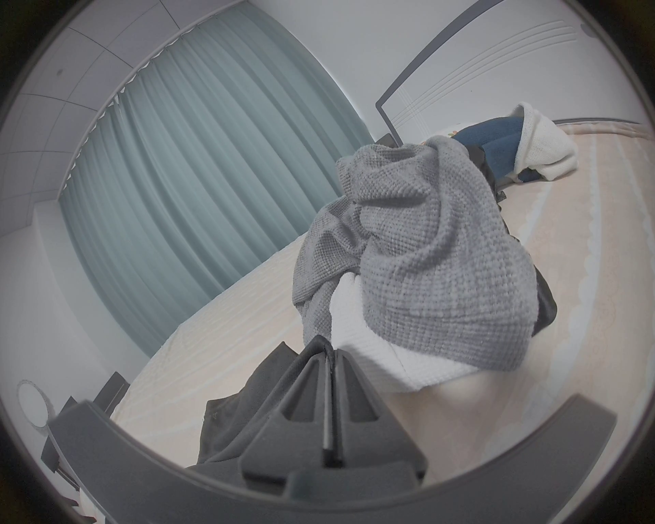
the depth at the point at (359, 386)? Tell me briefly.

Depth: 60 millimetres.

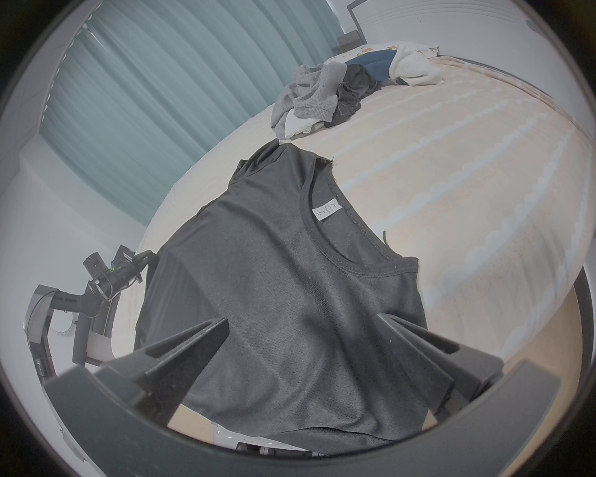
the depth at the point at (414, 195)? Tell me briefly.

Depth: 142 millimetres.

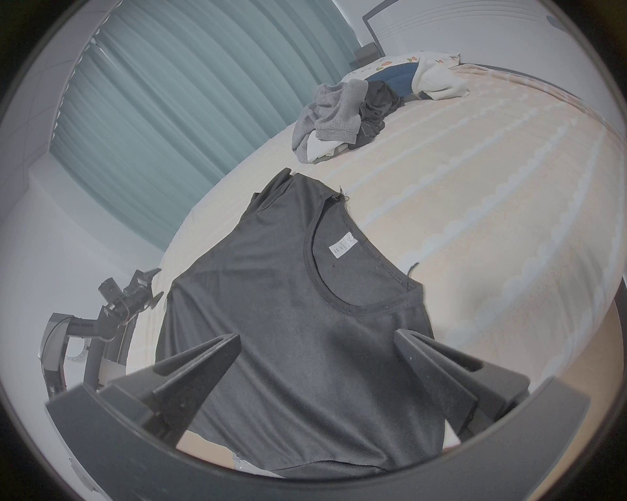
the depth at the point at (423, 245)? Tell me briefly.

Depth: 144 millimetres.

